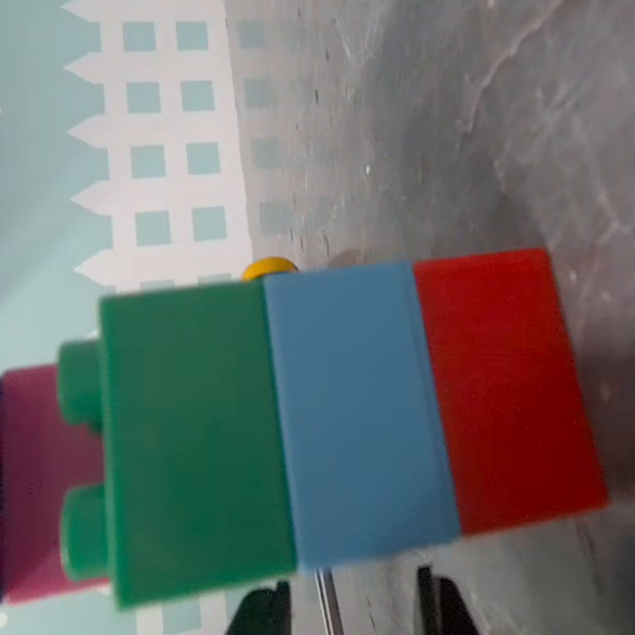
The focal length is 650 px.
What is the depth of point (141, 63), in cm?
62.0
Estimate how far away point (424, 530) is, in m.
0.072
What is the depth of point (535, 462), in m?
0.077
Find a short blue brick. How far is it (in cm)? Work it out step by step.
Location: (356, 393)
Endpoints: (281, 424), (434, 399)
Size in the image = √((434 − 281)² + (424 − 399)²) = 155 px
Physical size ≈ 1.8 cm
Distance from the camera = focal length × physical size / size in the image = 650 × 1.8 / 155 = 7.5 cm
